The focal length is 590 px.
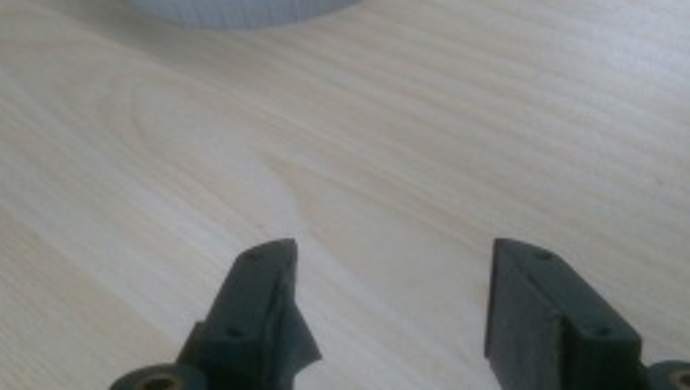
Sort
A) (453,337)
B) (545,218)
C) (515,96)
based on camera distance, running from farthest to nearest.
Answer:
(515,96)
(545,218)
(453,337)

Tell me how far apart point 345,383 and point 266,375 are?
92 millimetres

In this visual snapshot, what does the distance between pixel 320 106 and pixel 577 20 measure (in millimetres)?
106

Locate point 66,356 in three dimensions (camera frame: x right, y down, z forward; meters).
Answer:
(-0.083, 0.048, 0.171)

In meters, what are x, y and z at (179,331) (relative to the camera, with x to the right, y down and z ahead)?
(-0.049, 0.041, 0.172)

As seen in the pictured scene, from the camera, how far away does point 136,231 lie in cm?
19.6

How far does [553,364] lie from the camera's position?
0.077 m

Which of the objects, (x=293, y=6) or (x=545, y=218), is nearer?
(x=545, y=218)

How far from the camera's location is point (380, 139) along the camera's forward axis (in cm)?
20.9

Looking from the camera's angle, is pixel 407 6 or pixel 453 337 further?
pixel 407 6

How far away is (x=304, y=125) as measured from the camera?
0.711 feet

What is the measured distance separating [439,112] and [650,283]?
9.0cm

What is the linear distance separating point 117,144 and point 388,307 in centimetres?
12.1

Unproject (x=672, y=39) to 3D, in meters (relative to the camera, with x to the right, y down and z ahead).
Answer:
(0.121, -0.057, 0.224)

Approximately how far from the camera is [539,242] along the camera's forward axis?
0.582 feet

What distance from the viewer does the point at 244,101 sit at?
22.7cm

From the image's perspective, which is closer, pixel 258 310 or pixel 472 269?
pixel 258 310

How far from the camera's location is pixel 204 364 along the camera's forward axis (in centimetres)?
6.8

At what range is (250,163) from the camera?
20.9cm

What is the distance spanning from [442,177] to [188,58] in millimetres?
119

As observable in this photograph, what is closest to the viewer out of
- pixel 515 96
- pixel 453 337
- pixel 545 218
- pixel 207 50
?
pixel 453 337

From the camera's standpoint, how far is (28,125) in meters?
0.232
